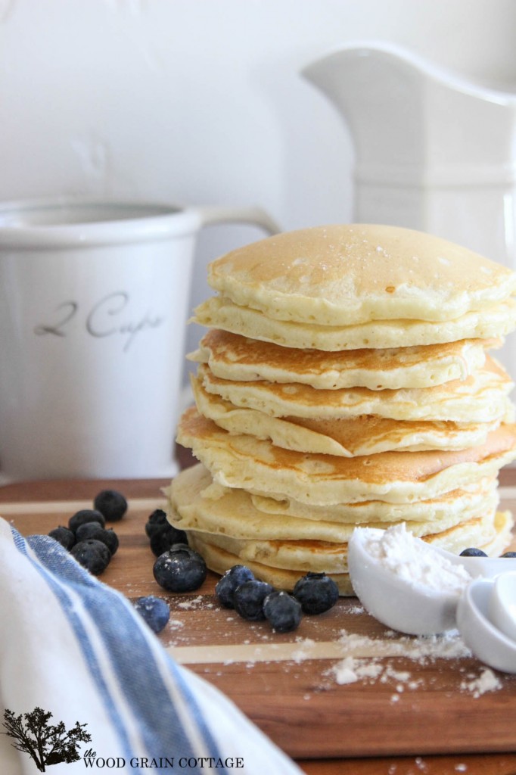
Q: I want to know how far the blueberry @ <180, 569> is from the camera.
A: ~441 millimetres
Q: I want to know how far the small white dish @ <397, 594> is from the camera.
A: ~401 millimetres
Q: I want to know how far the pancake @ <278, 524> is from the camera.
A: ~437 millimetres
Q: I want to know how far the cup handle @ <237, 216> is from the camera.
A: ~604 millimetres
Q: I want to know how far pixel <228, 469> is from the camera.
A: ~444 millimetres
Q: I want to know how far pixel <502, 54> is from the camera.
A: ~638 millimetres
